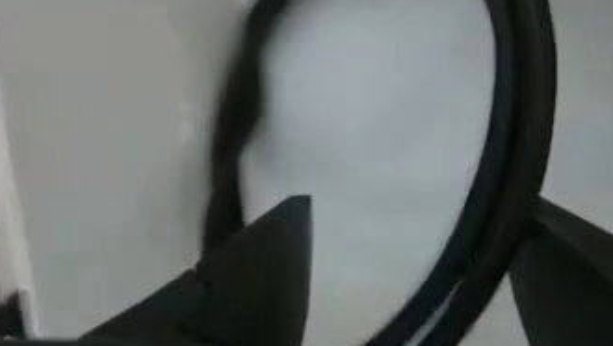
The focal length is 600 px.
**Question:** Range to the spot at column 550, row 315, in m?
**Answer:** 0.086 m

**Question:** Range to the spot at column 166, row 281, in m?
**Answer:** 0.179 m

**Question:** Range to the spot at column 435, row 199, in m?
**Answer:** 0.171 m

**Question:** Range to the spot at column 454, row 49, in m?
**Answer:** 0.155 m

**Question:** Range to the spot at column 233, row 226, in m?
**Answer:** 0.194 m

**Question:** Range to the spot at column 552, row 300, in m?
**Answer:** 0.085 m

